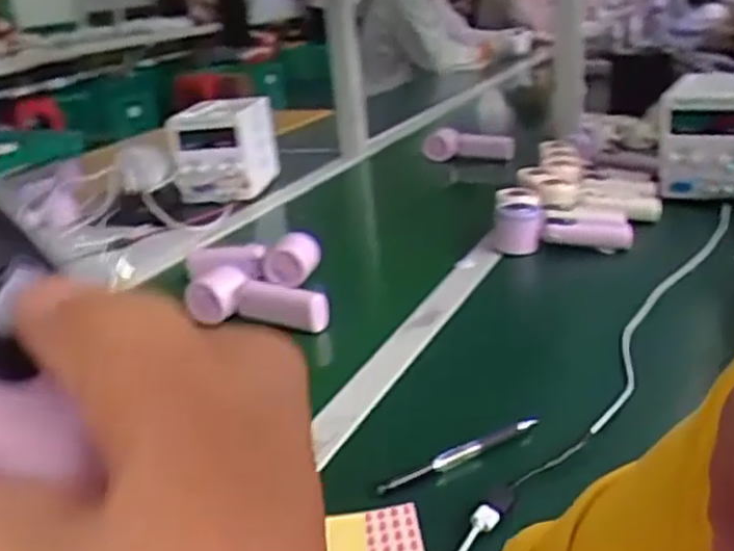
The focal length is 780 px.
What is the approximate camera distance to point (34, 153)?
1.845 metres

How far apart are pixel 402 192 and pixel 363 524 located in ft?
3.939

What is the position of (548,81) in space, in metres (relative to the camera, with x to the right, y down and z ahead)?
(0.613, -0.655, 2.609)

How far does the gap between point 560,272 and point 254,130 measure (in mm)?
647

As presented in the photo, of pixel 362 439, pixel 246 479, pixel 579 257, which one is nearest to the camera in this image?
pixel 246 479

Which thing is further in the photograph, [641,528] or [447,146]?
[447,146]

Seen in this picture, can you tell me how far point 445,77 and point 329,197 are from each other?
1242mm

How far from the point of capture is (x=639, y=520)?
0.989 ft

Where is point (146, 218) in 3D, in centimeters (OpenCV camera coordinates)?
(-35.0, -9.0, 124.0)

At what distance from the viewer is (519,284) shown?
880 mm

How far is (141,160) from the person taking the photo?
4.192ft

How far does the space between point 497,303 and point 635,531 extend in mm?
554

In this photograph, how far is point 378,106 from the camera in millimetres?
2321

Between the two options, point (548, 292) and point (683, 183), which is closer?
point (548, 292)

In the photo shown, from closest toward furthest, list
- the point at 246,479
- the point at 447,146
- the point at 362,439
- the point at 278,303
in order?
the point at 246,479
the point at 362,439
the point at 278,303
the point at 447,146

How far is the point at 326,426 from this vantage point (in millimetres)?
641

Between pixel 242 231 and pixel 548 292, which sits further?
pixel 242 231

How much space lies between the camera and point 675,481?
303 millimetres

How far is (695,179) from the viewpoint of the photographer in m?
1.028

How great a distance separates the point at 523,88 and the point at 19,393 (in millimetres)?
2559

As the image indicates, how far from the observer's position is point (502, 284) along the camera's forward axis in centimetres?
89.0

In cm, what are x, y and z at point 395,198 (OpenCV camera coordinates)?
(6.1, -16.6, 166.6)

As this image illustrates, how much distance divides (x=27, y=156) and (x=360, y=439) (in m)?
1.482
